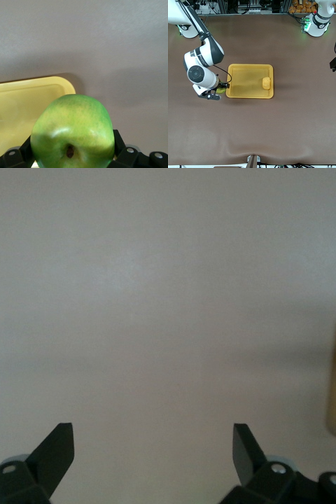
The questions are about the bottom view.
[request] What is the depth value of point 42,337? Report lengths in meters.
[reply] 0.622 meters
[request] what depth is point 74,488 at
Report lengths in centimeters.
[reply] 67.9 centimeters
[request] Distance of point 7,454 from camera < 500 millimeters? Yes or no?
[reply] no
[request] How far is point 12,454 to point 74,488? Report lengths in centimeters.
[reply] 18.3 centimeters
